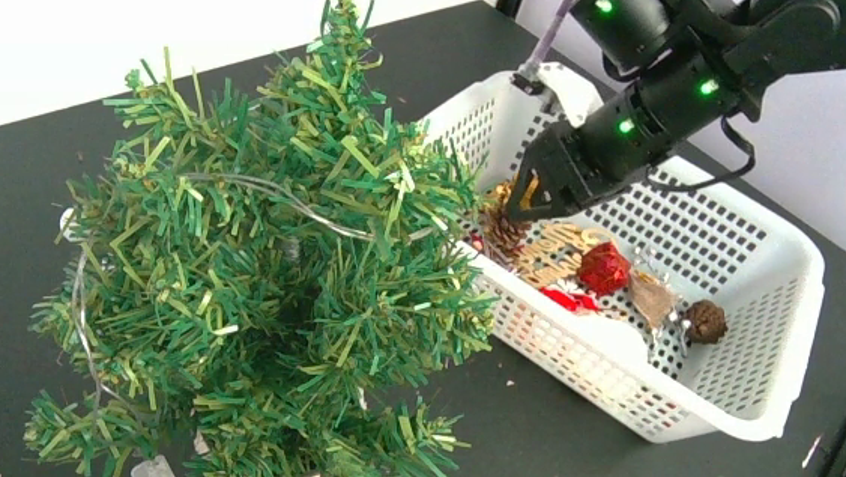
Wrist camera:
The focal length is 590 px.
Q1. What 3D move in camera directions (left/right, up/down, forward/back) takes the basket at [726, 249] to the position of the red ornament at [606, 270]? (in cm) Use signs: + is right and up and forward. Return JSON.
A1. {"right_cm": -11.8, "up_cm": -2.1, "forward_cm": -0.8}

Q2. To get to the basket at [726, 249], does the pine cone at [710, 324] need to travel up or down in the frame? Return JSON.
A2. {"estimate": "up"}

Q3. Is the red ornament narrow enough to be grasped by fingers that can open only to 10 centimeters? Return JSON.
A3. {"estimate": true}

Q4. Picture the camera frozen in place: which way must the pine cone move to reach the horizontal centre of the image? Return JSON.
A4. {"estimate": "left"}

